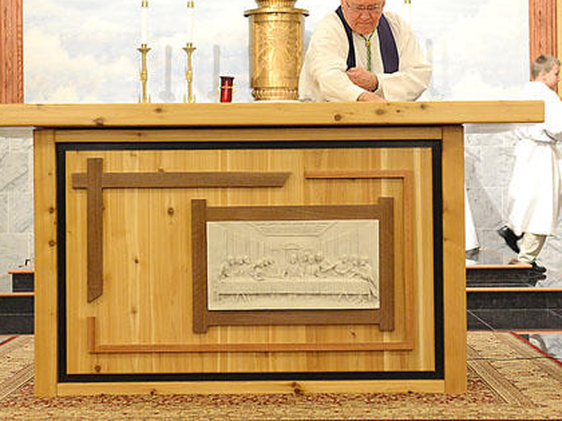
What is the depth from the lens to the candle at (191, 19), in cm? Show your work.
Opposite edges: (191, 0), (191, 43)
Real size parallel to the image plane ≈ 39.9 cm
Apparent size = 43 − 0 = 43 px
Focal length ≈ 900 px
Depth = focal length × real size ÷ apparent size = 900 × 39.9 ÷ 43 = 835.1 cm
